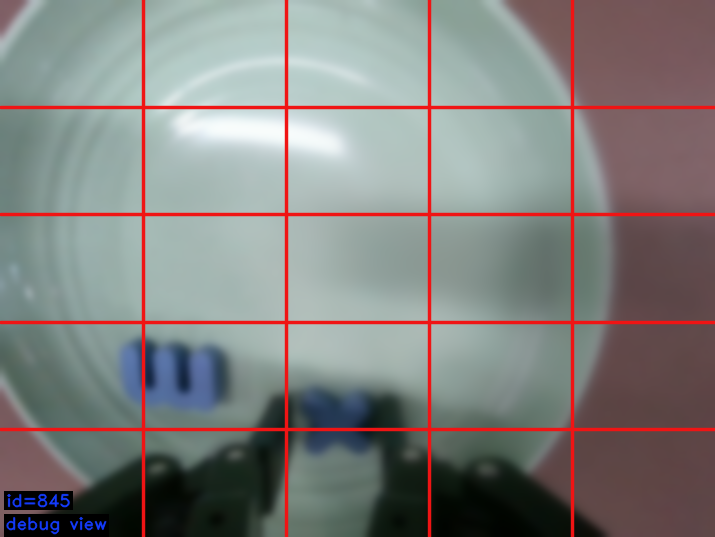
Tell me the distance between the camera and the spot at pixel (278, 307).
The spot at pixel (278, 307) sits about 15.4 cm away.
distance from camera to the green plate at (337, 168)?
14.1 cm, roughly.
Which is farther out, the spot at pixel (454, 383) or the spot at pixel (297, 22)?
It's the spot at pixel (454, 383).
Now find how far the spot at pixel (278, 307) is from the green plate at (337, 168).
The distance is about 5.3 cm.
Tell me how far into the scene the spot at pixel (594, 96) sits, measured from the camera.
That's 13.2 cm.
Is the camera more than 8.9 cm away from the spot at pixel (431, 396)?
yes
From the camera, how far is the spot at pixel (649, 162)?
About 13.5 cm from the camera.
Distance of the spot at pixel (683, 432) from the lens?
That's 15.3 cm.
